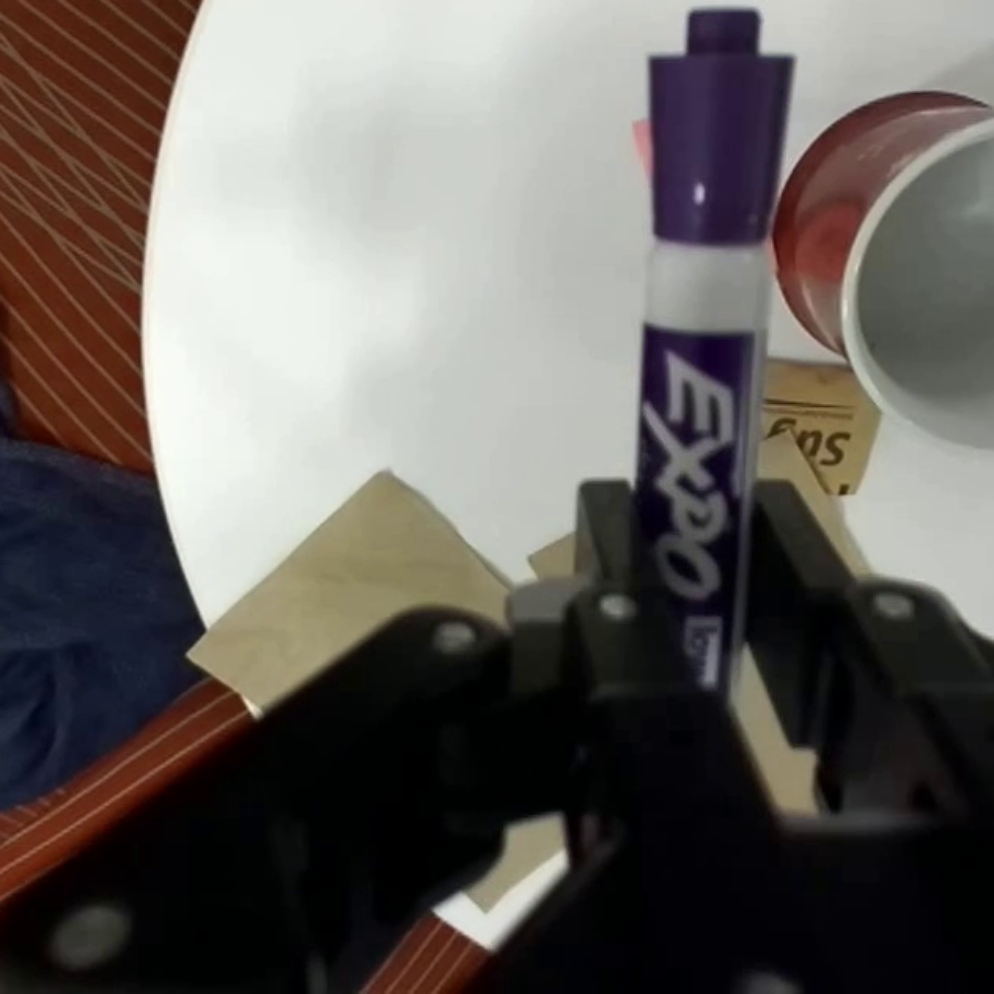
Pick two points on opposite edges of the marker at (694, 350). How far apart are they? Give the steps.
Actual span ≈ 1.5 cm
Endpoints: (642, 349), (763, 353)
Apparent span = √((763 - 642)² + (353 - 349)²) = 121 px
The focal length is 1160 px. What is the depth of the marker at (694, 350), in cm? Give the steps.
Depth = focal length · actual span / apparent span = 1160 · 1.5 / 121 = 14.4 cm
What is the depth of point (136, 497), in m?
0.69
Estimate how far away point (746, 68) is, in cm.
13.2
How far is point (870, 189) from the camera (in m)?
0.31
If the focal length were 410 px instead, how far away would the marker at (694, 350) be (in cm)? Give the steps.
Depth = focal length · actual span / apparent span = 410 · 1.5 / 121 = 5.1 cm
